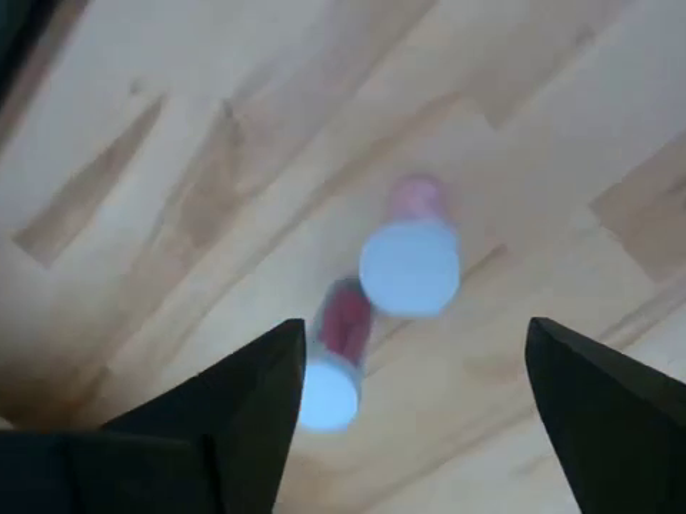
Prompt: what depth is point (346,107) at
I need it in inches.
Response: The camera is 6.6 in from point (346,107).

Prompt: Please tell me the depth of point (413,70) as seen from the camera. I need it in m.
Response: The depth is 0.159 m.

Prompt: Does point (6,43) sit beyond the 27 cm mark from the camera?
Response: No

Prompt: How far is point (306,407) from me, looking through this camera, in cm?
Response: Around 14.6 cm.

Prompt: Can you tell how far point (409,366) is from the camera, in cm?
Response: That's 20.9 cm.

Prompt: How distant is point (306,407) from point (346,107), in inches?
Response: About 4.1 in, straight-line.

